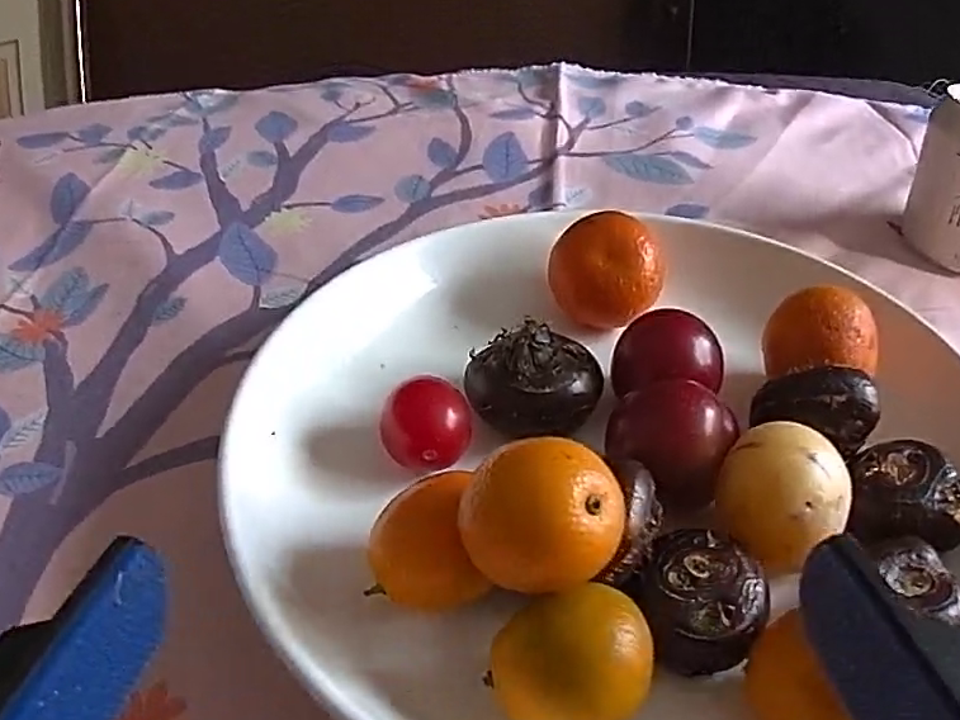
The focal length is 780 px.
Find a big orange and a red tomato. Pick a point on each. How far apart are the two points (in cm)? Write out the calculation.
Big orange: pixel (826, 326), depth ≈ 24.3 cm
Red tomato: pixel (425, 424), depth ≈ 23.2 cm
Gap across the image ≈ 13.5 cm
Depth gap = 24.3 − 23.2 = 1.1 cm
Straight-line distance = √(gap across the image² + depth gap²) = √(13.5² + 1.1²) = 13.5 cm
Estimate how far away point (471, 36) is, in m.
1.050
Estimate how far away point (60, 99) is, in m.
0.937
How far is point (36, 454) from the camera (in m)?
0.248
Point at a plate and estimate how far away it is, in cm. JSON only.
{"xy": [304, 475], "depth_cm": 23.1}
